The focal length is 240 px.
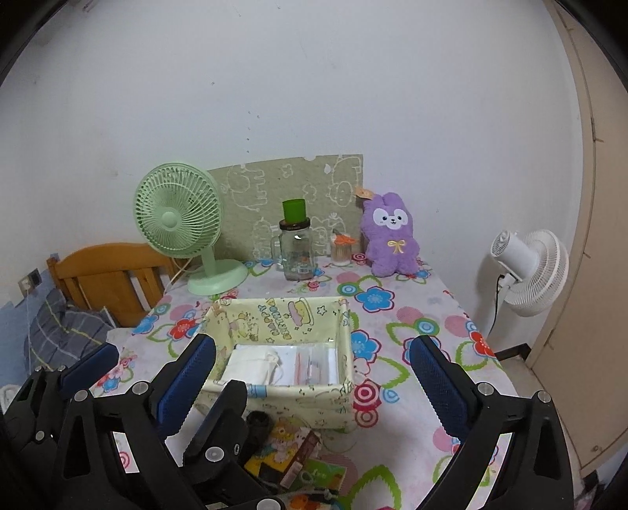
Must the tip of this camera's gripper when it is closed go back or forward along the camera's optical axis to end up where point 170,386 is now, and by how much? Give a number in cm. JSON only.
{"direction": "back", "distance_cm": 6.0}

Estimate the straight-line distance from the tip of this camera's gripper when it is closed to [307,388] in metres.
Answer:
0.108

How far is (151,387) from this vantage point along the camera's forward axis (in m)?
0.065

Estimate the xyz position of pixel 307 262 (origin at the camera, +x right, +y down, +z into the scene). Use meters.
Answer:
(-0.010, -0.015, 0.576)

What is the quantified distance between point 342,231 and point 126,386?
0.652 meters

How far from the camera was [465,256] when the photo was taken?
71.4cm

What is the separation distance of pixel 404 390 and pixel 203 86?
2.710 feet

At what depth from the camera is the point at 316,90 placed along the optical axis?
50.4cm

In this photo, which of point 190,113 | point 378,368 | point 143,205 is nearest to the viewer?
point 378,368

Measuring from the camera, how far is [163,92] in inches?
18.62

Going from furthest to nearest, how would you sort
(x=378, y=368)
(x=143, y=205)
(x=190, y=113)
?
(x=190, y=113)
(x=143, y=205)
(x=378, y=368)

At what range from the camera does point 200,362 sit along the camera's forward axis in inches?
3.61

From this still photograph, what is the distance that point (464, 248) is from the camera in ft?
2.295

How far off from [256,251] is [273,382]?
474 mm

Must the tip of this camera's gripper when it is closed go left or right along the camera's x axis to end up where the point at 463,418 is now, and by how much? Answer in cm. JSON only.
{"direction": "right", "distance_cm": 4.9}

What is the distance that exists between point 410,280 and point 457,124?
19.30 inches

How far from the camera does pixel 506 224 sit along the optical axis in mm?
652

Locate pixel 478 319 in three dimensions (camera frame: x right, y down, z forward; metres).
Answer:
(0.708, 0.216, 0.840)

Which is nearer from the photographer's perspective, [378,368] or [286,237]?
[378,368]

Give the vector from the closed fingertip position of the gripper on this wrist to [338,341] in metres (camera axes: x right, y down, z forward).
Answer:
(0.033, 0.057, 0.173)

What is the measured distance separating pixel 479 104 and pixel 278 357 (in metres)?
0.861

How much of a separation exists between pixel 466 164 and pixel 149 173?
836mm

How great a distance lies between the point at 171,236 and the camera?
447 mm

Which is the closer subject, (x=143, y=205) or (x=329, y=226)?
(x=143, y=205)

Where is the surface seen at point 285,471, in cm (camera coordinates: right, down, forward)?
(-2.5, 19.2, 16.8)

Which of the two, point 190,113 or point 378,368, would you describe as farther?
point 190,113

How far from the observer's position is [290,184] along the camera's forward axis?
2.059ft
